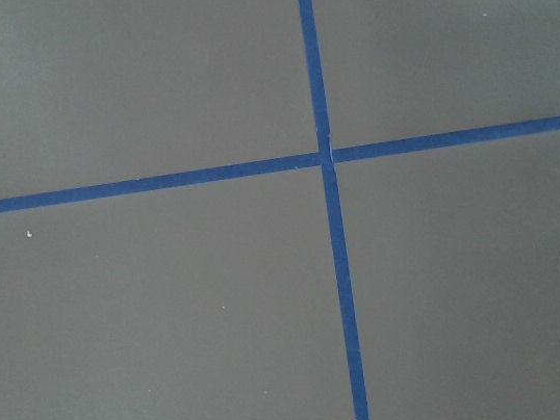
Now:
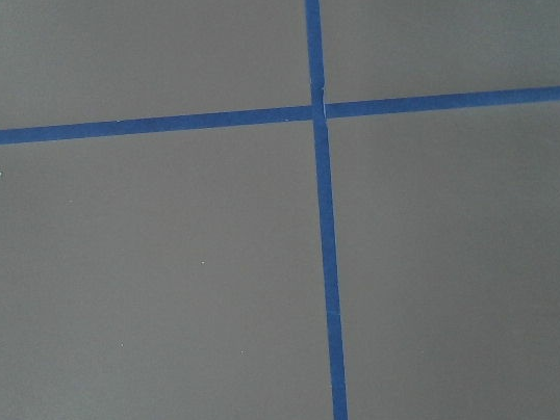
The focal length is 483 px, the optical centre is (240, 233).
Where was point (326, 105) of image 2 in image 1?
[333, 151]
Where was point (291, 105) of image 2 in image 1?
[300, 153]
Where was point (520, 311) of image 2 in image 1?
[544, 339]
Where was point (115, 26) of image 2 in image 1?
[130, 92]
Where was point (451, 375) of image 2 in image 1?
[478, 408]
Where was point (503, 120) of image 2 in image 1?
[508, 152]
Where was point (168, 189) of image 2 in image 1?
[187, 240]
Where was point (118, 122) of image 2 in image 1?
[137, 180]
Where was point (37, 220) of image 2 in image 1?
[67, 277]
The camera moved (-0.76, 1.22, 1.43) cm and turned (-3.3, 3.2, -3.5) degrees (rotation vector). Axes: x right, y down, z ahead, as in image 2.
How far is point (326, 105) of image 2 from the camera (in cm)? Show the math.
Same point in image 1: (333, 151)
Lens distortion: small
With the camera's turn undone = (333, 151) rotated by (3.3, -3.2, 3.5) degrees = (312, 128)
Disparity in y = 128 − 105 = 23 px
Pixels from centre = 128 − 233 = -105 px
Depth = (focal length × move down − pixels from centre × move ahead) ÷ disparity = (483 × 1.22 − (-105) × 1.43) ÷ 23 = (589.26 − (-150.15)) ÷ 23 = 739.41 ÷ 23 = 32.1 cm
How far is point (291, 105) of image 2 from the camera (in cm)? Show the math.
Same point in image 1: (300, 153)
Lens distortion: small
With the camera's turn undone = (300, 153) rotated by (3.3, -3.2, 3.5) degrees = (279, 128)
Disparity in y = 128 − 105 = 23 px
Pixels from centre = 128 − 233 = -105 px
Depth = (focal length × move down − pixels from centre × move ahead) ÷ disparity = (483 × 1.22 − (-105) × 1.43) ÷ 23 = (589.26 − (-150.15)) ÷ 23 = 739.41 ÷ 23 = 32.1 cm
